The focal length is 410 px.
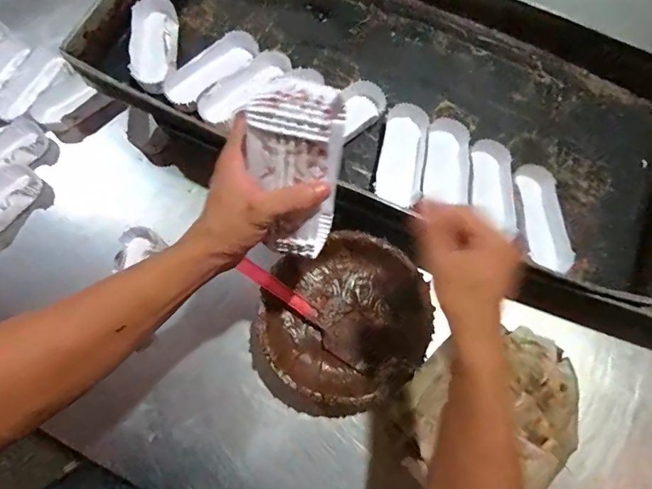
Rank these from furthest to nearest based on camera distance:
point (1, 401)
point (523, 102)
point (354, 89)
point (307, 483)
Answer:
point (523, 102) → point (354, 89) → point (307, 483) → point (1, 401)

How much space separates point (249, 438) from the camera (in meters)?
0.510

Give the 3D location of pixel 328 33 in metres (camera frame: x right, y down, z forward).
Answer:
(0.003, -0.324, 0.633)

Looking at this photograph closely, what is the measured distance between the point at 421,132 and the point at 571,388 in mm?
370

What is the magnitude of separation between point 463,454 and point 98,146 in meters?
0.640

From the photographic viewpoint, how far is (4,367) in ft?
0.982

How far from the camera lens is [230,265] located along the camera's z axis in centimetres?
36.4

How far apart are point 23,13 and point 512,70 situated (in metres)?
0.872

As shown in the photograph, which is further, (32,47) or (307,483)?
(32,47)

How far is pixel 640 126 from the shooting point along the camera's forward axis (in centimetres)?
62.3

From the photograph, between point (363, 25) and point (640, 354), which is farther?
point (363, 25)

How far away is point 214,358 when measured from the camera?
538 millimetres

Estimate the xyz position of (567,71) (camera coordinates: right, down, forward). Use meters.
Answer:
(0.374, -0.268, 0.638)

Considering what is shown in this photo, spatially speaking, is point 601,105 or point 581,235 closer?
point 581,235

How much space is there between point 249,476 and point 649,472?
18.47 inches

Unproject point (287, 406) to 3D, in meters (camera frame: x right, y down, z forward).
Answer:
(-0.049, 0.205, 0.520)

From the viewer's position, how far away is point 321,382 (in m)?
0.493

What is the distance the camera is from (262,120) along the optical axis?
1.025ft

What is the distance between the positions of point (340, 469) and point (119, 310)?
33.3 centimetres

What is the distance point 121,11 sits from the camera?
58.2cm

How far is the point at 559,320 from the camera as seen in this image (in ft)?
1.782

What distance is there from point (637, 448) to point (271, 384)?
0.446 metres

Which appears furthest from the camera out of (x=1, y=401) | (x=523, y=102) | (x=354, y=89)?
(x=523, y=102)
